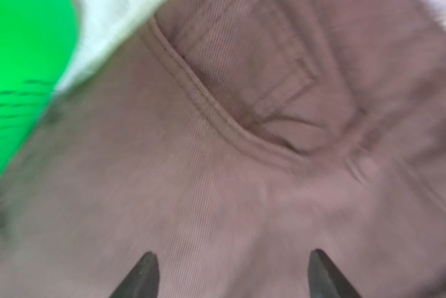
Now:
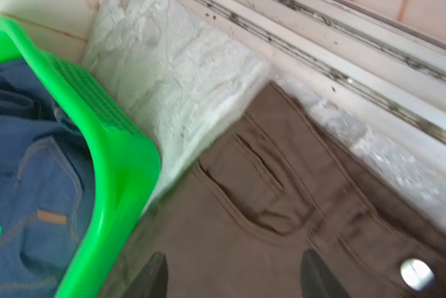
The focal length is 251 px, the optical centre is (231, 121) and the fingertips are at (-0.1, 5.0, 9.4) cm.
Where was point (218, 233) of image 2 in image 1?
[183, 152]
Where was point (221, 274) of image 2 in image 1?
[181, 215]
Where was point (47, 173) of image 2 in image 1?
out of view
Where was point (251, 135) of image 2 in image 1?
out of view
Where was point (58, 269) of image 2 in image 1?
out of view
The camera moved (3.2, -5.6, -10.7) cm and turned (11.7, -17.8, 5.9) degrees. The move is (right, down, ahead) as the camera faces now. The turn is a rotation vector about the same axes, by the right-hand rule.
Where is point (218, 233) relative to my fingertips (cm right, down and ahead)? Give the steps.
Same point in image 1: (183, 152)
Lens distortion: small
With the camera's turn undone = (183, 152) rotated by (-11.7, 17.8, -5.9) degrees = (268, 207)
Disparity in x = 268 - 218 = 50 px
Pixels from centre = 268 - 231 = 37 px
Depth = (focal length × move right - pixels from centre × move ahead) / disparity = (251 × 3.2 - 37 × (-10.7)) / 50 = (803.2 - (-395.9)) / 50 = 1199.1 / 50 = 24.0 cm
Right of the camera ≈ -1.3 cm
Down from the camera ≈ 10.0 cm
From the fingertips = (right, down, depth) - fingertips = (-1.3, 10.0, 24.0) - (-0.1, 5.0, 9.4) = (-1.2, 5.0, 14.6) cm
Between the fingers? no
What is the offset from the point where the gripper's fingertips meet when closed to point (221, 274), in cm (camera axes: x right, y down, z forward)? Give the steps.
Same point in image 1: (181, 215)
Lens distortion: small
With the camera's turn undone = (181, 215) rotated by (-11.7, 17.8, -5.9) degrees = (273, 280)
Disparity in x = 273 - 221 = 52 px
Pixels from centre = 273 - 231 = 42 px
Depth = (focal length × move right - pixels from centre × move ahead) / disparity = (251 × 3.2 - 42 × (-10.7)) / 52 = (803.2 - (-449.4)) / 52 = 1252.6 / 52 = 24.1 cm
Right of the camera ≈ -1.0 cm
Down from the camera ≈ 13.7 cm
From the fingertips = (right, down, depth) - fingertips = (-1.0, 13.7, 24.1) - (-0.1, 5.0, 9.4) = (-0.9, 8.7, 14.7) cm
Between the fingers? no
